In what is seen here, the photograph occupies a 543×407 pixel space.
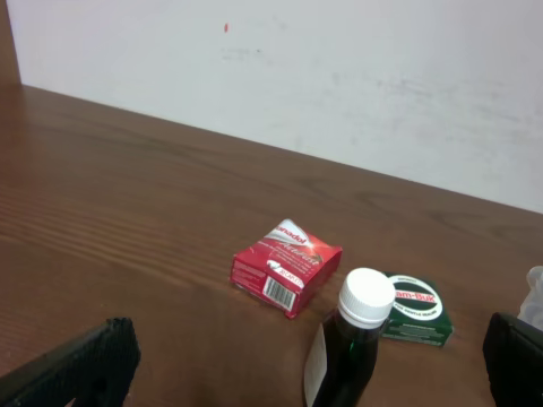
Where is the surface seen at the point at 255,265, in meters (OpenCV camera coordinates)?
(-0.014, 0.053, 0.321)

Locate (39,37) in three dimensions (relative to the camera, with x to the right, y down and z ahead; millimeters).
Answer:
(-375, -269, 625)

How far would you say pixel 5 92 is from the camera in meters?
0.63

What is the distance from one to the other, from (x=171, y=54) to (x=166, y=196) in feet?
0.87

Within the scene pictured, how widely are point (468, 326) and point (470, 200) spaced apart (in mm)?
297

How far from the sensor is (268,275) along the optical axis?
317 mm

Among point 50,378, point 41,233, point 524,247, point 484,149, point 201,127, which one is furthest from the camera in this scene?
point 201,127

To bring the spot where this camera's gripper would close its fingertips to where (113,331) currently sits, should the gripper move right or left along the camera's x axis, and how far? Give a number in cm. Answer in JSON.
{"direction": "left", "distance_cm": 4.4}

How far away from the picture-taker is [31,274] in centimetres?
32.0

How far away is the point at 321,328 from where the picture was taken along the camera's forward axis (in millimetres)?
240

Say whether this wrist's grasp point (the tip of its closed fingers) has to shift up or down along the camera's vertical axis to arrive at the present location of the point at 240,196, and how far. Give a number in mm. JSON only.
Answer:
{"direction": "up", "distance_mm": 43}

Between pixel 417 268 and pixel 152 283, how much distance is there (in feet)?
0.92

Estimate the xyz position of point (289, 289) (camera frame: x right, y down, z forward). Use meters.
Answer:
(0.015, 0.073, 0.310)

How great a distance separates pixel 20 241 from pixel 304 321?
0.873 feet

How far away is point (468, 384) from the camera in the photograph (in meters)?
0.29

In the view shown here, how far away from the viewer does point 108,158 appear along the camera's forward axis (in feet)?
1.64

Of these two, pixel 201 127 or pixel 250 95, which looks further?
pixel 201 127

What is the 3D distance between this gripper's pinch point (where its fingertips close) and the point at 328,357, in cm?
14.4

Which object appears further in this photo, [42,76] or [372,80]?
[42,76]

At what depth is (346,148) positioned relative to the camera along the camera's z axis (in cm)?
59.9

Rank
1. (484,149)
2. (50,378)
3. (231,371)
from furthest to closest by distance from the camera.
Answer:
(484,149) > (231,371) > (50,378)

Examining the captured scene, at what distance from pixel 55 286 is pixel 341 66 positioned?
17.70 inches

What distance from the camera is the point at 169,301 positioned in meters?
0.32

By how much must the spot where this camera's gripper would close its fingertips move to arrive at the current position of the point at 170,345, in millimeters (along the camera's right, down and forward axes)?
(-83, 73, 187)

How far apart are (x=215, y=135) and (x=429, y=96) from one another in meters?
0.34

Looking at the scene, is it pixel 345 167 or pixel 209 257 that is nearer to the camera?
pixel 209 257

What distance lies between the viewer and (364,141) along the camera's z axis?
587mm
